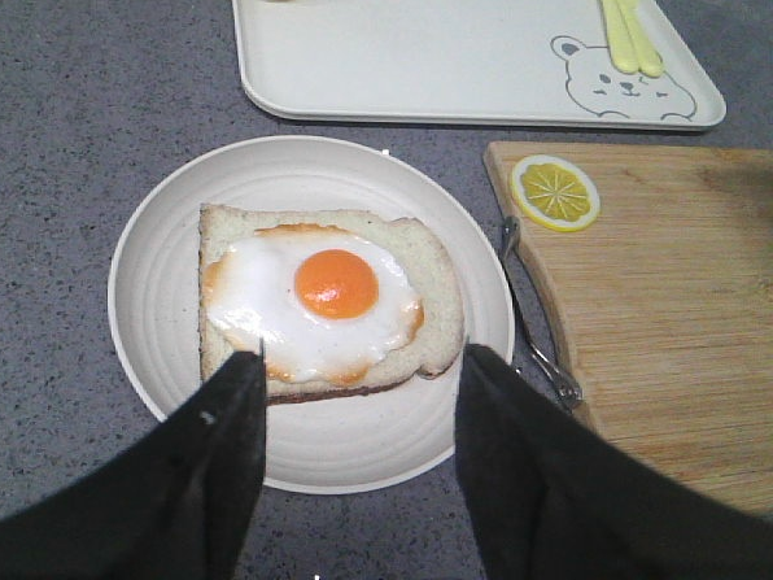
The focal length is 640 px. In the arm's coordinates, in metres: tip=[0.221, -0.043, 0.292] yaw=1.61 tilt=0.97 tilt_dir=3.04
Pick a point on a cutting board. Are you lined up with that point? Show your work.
Cutting board: pixel (656, 295)
Spot straight below the gripper: (252, 565)
Error right in the image ~ 0.215 m
Error up in the image ~ 0.148 m
Image right, in the arm's axes = (cos(yaw), sin(yaw)) = (cos(1.61), sin(1.61)) = (-0.039, 0.999)
Image up, in the arm's axes = (-sin(yaw), cos(yaw)) = (-0.999, -0.039)
Move = error right * image right + error up * image up = 0.215 * (-0.039, 0.999) + 0.148 * (-0.999, -0.039) = (-0.156, 0.209) m
Target = tip + move = (0.221, -0.043) + (-0.156, 0.209) = (0.065, 0.166) m
Length of the move = sqrt((-0.156)**2 + 0.209**2) = 0.261 m
Lined up (within 0.02 m)? 0.261 >= 0.02, so no
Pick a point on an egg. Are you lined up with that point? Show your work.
Egg: pixel (327, 300)
Spot straight below the gripper: (252, 565)
Error right in the image ~ 0.021 m
Error up in the image ~ 0.112 m
Image right, in the arm's axes = (cos(yaw), sin(yaw)) = (cos(1.61), sin(1.61)) = (-0.039, 0.999)
Image up, in the arm's axes = (-sin(yaw), cos(yaw)) = (-0.999, -0.039)
Move = error right * image right + error up * image up = 0.021 * (-0.039, 0.999) + 0.112 * (-0.999, -0.039) = (-0.113, 0.017) m
Target = tip + move = (0.221, -0.043) + (-0.113, 0.017) = (0.108, -0.026) m
Length of the move = sqrt((-0.113)**2 + 0.017**2) = 0.114 m
Lined up (within 0.02 m)? 0.114 >= 0.02, so no
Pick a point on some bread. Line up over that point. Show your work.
Bread: pixel (407, 239)
Spot straight below the gripper: (252, 565)
Error right in the image ~ 0.065 m
Error up in the image ~ 0.160 m
Image right, in the arm's axes = (cos(yaw), sin(yaw)) = (cos(1.61), sin(1.61)) = (-0.039, 0.999)
Image up, in the arm's axes = (-sin(yaw), cos(yaw)) = (-0.999, -0.039)
Move = error right * image right + error up * image up = 0.065 * (-0.039, 0.999) + 0.160 * (-0.999, -0.039) = (-0.162, 0.059) m
Target = tip + move = (0.221, -0.043) + (-0.162, 0.059) = (0.059, 0.016) m
Length of the move = sqrt((-0.162)**2 + 0.059**2) = 0.172 m
Lined up already (within 0.02 m)? 0.172 >= 0.02, so no
